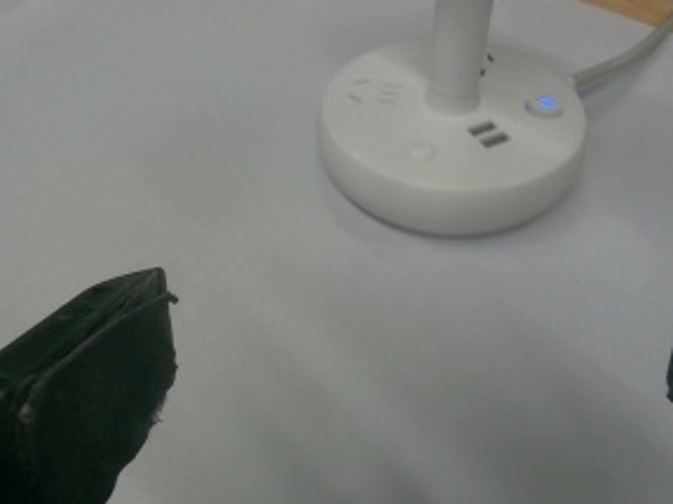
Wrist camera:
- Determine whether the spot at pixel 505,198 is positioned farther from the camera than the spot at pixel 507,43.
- No
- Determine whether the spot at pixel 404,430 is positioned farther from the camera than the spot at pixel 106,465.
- Yes
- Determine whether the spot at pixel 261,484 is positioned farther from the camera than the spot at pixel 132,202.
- No
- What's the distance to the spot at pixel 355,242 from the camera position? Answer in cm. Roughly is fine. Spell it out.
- Twenty-one centimetres
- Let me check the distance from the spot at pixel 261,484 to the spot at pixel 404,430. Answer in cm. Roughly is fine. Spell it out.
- Five centimetres
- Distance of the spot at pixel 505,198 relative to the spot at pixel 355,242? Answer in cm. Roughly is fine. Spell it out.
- Six centimetres
